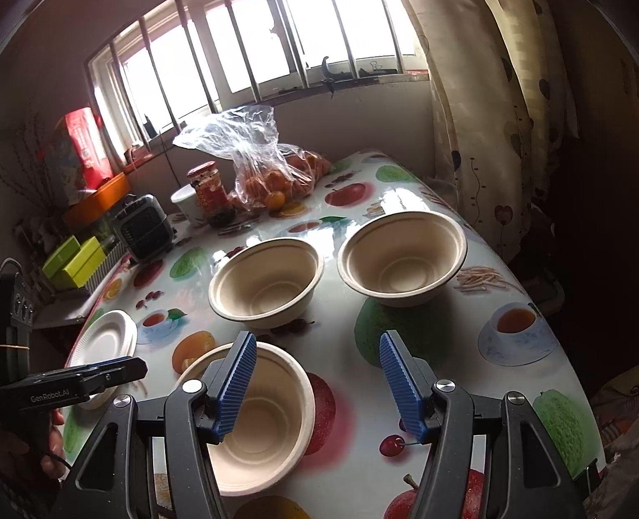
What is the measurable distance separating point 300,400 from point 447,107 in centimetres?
55.2

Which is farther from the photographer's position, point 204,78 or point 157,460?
point 204,78

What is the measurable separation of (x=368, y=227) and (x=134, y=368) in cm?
28.1

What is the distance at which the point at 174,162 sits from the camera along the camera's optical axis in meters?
0.702

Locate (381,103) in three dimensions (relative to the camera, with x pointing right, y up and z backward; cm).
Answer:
(17.6, 44.3, -61.3)

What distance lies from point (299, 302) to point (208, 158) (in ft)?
2.252

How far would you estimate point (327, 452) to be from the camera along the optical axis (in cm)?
15.5

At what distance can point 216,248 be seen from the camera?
17.60 inches

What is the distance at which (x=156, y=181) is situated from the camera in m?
0.726

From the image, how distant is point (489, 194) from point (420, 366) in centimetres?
49.5

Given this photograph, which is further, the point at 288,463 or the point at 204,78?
the point at 204,78

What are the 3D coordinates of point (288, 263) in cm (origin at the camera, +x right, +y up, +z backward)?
(-3.8, -0.4, -31.1)

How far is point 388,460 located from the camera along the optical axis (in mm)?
138

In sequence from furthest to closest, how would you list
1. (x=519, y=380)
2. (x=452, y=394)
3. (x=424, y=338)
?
(x=424, y=338) > (x=519, y=380) > (x=452, y=394)

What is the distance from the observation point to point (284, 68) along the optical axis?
0.634 m

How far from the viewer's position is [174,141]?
476mm

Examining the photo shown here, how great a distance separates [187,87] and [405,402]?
2.954 feet

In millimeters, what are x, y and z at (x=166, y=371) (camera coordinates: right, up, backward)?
(-185, -134, -247)

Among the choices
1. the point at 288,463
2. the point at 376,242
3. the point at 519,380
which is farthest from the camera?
the point at 376,242

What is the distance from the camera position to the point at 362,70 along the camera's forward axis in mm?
593

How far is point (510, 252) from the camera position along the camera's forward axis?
0.437 meters

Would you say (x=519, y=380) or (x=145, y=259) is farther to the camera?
(x=145, y=259)

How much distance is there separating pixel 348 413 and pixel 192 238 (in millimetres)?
486
